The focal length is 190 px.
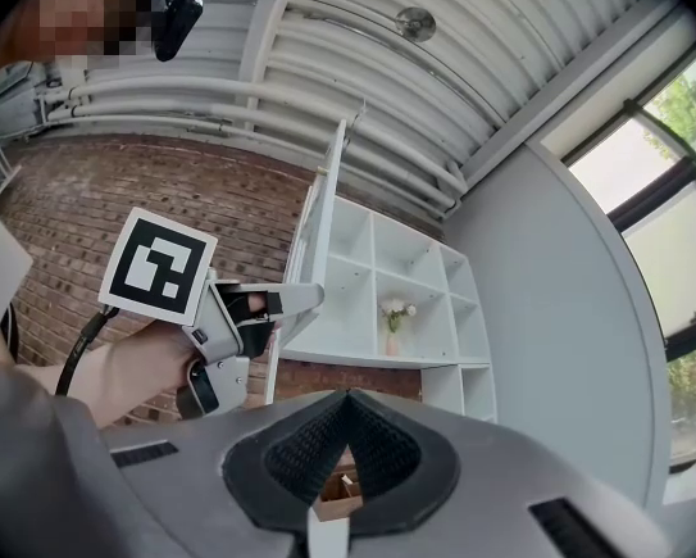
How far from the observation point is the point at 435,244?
100.8 centimetres

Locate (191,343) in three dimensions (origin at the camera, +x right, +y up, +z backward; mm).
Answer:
(-122, -48, -122)

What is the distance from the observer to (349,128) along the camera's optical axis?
106.1 cm

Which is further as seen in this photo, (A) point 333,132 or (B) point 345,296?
(A) point 333,132

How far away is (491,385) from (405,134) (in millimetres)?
1844

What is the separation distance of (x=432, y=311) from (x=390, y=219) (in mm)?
481

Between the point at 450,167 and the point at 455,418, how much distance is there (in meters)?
2.001

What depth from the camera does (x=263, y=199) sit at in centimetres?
102.4

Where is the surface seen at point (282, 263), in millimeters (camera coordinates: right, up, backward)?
(-310, 76, -896)

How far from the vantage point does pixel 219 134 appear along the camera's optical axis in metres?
1.129

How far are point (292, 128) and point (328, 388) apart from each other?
1455 millimetres

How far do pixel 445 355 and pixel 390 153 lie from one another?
1467 millimetres

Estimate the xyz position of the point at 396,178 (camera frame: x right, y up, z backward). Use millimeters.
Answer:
(355, 741, -1334)

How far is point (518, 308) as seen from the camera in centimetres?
95.4

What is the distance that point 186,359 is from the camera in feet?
0.397

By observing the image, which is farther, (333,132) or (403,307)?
(333,132)

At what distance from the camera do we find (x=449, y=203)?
4.796 ft

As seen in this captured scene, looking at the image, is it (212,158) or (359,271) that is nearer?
(359,271)

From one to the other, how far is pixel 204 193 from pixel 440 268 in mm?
1315

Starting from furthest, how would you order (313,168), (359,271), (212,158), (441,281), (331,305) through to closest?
(313,168) → (212,158) → (441,281) → (331,305) → (359,271)

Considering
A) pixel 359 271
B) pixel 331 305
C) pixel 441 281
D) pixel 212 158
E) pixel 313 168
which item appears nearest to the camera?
pixel 359 271

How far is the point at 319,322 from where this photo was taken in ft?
2.427

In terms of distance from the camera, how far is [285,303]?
6.95 inches
